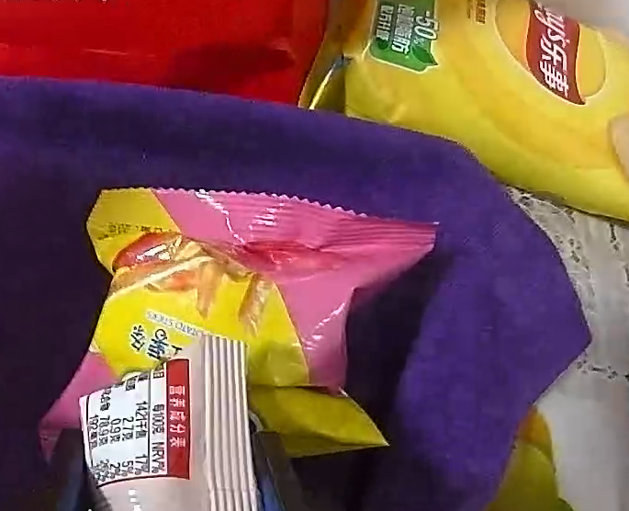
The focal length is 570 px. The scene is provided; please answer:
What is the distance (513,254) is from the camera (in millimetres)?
188

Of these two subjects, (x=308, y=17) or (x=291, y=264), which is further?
(x=308, y=17)

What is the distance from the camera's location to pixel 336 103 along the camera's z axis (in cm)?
22.6

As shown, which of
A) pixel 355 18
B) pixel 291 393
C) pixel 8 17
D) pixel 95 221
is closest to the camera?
pixel 291 393

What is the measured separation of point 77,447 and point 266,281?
5.8cm

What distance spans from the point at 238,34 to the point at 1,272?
130 mm

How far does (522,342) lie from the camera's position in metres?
0.18

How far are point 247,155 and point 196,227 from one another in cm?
7.0

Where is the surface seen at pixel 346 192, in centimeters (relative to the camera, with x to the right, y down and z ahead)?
(1.3, -2.4, 21.4)

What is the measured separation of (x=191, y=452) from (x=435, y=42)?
0.19 metres

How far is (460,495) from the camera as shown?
13.7 cm

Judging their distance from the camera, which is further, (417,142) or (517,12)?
(517,12)

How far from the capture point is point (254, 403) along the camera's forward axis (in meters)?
0.13

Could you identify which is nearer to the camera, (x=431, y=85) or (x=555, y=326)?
(x=555, y=326)

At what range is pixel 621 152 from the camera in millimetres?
225

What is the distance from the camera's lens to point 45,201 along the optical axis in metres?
0.22

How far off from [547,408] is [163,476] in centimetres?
15.0

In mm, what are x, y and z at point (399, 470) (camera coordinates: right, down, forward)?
(26, 58, 148)

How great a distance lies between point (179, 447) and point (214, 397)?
0.042ft

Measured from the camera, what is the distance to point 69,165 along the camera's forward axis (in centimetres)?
22.6

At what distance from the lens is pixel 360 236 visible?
0.494 ft

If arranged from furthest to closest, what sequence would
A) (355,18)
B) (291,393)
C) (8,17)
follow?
(355,18) → (8,17) → (291,393)

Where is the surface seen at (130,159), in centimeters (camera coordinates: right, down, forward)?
(-7.5, -4.1, 22.5)
